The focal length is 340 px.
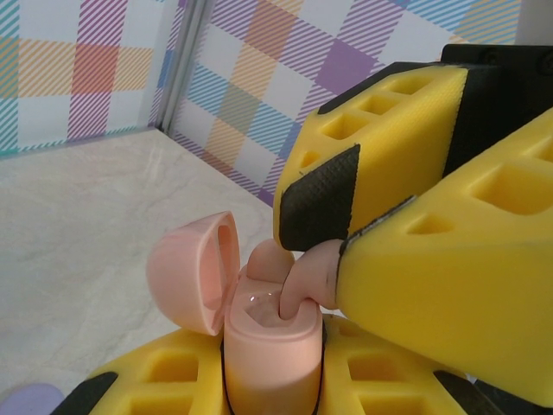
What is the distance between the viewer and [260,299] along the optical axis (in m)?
0.075

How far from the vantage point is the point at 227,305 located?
7.6cm

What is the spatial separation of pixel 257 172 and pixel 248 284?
726 mm

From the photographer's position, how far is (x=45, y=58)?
511 millimetres

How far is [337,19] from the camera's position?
62.2 centimetres

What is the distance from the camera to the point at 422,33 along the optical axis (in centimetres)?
57.5

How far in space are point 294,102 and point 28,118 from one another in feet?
1.562

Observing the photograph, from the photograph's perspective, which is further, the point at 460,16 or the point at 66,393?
the point at 460,16

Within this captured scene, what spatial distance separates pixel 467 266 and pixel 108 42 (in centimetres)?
69.6

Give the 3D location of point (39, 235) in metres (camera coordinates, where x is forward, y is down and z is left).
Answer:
(0.428, 0.034, 0.296)

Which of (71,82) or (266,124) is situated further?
(266,124)

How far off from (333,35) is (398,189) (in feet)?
2.097

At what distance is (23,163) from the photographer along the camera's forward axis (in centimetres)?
51.5

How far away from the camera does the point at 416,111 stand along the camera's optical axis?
81mm

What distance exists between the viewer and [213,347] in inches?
2.78

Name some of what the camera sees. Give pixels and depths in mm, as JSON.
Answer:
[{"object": "pale pink earbud", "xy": [304, 278], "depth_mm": 69}, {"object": "pale pink charging case", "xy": [270, 350], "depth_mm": 60}]

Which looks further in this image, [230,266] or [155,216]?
[155,216]

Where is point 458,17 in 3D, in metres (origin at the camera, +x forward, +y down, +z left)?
(0.547, -0.311, -0.304)
